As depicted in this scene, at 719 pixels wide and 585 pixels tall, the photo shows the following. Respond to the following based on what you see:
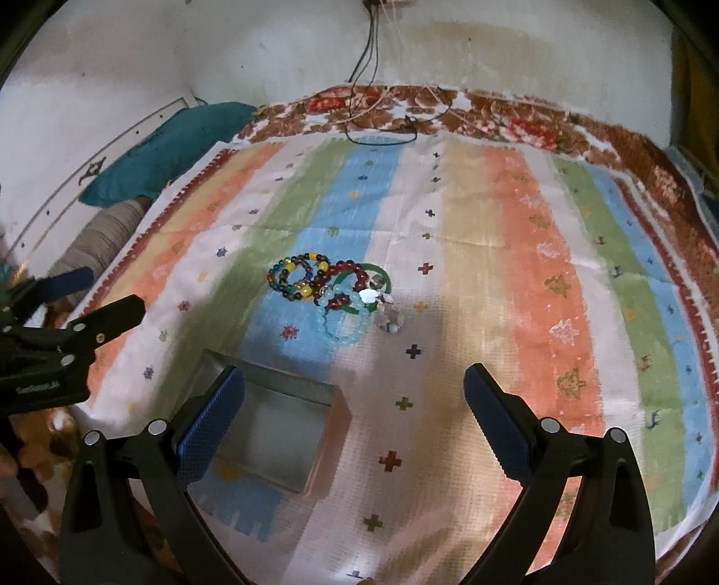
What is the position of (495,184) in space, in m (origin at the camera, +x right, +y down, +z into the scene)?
(0.266, -0.213, 0.459)

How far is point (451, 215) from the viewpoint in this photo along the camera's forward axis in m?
0.405

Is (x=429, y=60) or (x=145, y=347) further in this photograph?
(x=429, y=60)

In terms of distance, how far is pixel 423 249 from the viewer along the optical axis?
367 mm

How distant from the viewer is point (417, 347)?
28.2cm

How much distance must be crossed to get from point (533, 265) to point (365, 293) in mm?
237

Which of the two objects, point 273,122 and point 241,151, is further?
point 273,122

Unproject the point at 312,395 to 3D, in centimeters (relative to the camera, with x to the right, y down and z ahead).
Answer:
(-4.1, 9.0, 23.5)

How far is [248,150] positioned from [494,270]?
0.765m

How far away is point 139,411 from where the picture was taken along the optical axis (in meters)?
0.251

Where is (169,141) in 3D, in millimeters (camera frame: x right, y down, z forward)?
(-627, -504, 651)

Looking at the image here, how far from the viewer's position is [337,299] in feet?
1.077

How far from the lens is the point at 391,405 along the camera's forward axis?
0.247 metres

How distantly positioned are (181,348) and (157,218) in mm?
485

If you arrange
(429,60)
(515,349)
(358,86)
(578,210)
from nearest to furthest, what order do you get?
(515,349), (578,210), (429,60), (358,86)

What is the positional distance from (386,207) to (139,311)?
387 mm

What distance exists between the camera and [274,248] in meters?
0.413

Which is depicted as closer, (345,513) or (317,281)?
(345,513)

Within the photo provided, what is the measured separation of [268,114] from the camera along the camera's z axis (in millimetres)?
843

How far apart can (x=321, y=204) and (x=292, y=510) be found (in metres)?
0.454

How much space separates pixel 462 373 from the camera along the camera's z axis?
0.257m

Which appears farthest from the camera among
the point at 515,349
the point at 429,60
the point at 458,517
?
the point at 429,60

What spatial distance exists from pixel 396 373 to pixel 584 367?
0.226 m
